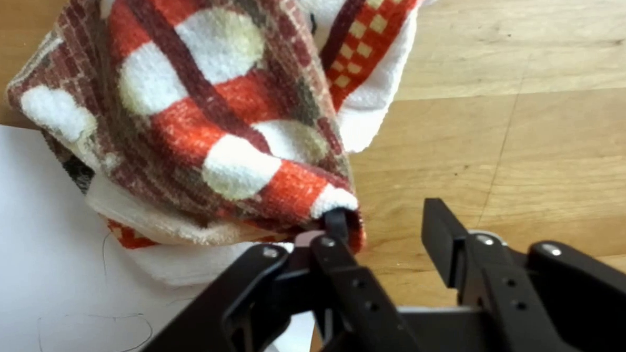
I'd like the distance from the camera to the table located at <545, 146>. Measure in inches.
9.3
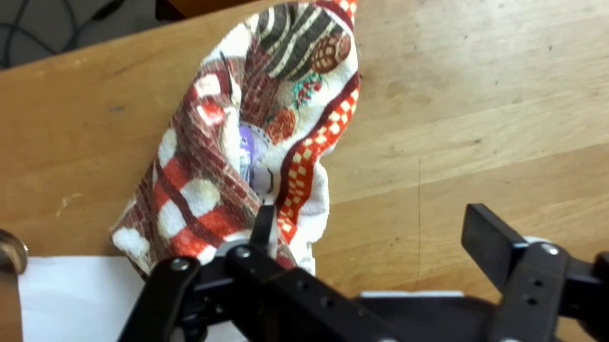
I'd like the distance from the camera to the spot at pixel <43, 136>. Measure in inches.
12.7
